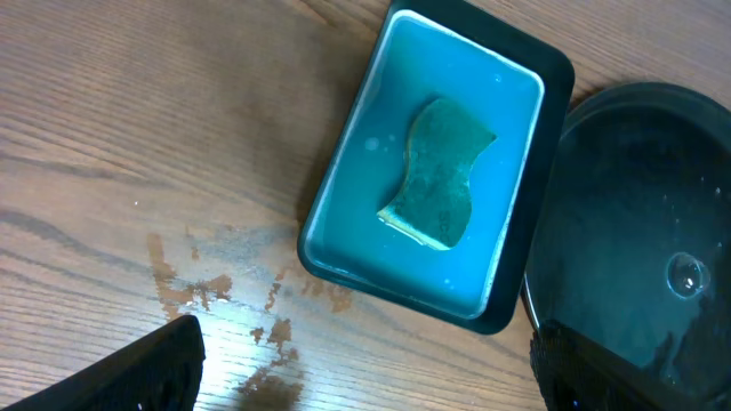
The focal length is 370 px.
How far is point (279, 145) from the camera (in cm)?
31.5
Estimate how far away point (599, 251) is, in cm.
37.2
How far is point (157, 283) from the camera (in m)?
0.283
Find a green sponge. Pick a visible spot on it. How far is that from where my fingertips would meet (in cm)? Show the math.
Where the fingertips would meet: pixel (364, 337), depth ≈ 9.5 cm
Green sponge: pixel (427, 211), depth ≈ 30.7 cm
Forward = object depth - fingertip depth = 30.7 - 9.5 = 21.2 cm
Right of the fingertips ≈ 5.0 cm
Down from the fingertips ≈ -2.9 cm
Total distance = √(forward² + right² + down²) = √(21.2² + 5.0² + (-2.9)²) = 22.0 cm
